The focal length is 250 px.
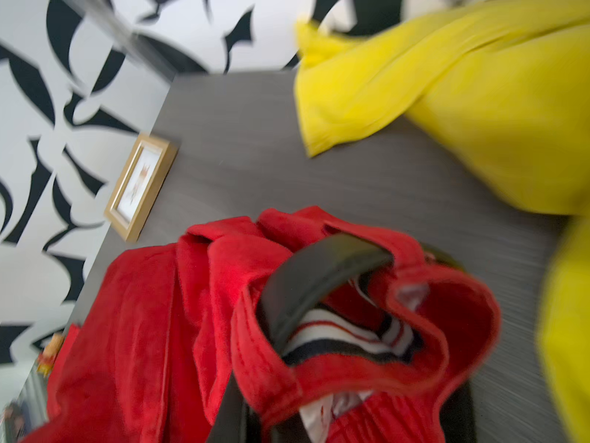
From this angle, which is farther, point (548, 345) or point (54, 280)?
point (54, 280)

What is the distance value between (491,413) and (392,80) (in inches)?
10.32

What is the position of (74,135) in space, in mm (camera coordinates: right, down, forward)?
(-471, -171, 469)

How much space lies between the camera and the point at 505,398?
19.2cm

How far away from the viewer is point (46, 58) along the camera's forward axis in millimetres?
408

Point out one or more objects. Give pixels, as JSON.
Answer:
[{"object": "black belt", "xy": [318, 272]}]

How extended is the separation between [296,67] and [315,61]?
79mm

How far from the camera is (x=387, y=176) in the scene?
0.274 meters

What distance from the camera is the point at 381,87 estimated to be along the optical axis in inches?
10.36

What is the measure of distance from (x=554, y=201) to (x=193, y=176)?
0.442m

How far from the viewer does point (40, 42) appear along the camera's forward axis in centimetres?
39.6

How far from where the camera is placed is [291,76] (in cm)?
38.8

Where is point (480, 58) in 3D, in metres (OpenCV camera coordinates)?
(0.131, -0.109, 0.199)

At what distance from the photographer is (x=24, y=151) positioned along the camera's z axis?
1.364 ft

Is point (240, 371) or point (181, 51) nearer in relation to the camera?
point (240, 371)

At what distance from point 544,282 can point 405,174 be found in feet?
0.410

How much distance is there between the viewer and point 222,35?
1.334 feet
